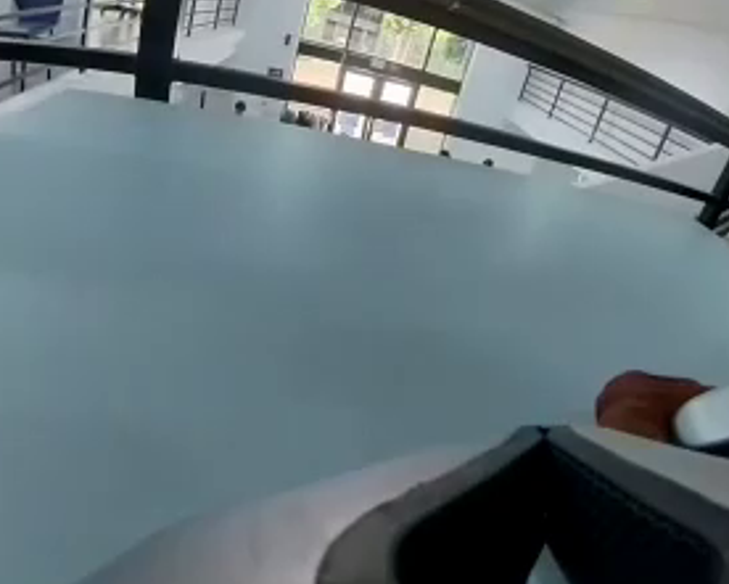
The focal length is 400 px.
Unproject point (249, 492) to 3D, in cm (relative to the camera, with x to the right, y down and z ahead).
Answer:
(-5.1, 8.2, 17.2)

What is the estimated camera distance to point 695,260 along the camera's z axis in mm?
475

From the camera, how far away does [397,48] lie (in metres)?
5.68

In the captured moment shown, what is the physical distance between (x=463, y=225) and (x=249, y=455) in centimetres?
31.1

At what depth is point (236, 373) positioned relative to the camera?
22.2 centimetres

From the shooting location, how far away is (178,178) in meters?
0.38

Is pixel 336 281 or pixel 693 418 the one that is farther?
pixel 336 281

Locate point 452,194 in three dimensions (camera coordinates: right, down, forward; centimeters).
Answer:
(10.6, -12.2, 48.5)

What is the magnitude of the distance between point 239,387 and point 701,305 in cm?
46.7

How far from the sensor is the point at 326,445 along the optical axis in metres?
0.19

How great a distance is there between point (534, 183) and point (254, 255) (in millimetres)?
498

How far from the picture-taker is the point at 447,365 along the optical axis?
24.4 cm

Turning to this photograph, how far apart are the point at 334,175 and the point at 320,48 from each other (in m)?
6.45

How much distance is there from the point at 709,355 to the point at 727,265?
1.247 ft

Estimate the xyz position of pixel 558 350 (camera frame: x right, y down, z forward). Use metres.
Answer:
(0.136, 0.046, 0.266)

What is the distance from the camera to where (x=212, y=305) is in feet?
0.85

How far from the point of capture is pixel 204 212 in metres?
0.34

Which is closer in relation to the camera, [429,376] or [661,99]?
[429,376]

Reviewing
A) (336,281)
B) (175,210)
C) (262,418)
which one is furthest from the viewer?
(175,210)

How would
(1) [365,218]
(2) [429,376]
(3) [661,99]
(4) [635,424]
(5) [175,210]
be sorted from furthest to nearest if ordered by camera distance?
(3) [661,99] > (1) [365,218] > (5) [175,210] > (2) [429,376] > (4) [635,424]

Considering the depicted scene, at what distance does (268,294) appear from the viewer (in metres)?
0.28

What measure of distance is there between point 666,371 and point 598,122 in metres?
5.57

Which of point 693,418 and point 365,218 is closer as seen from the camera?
point 693,418
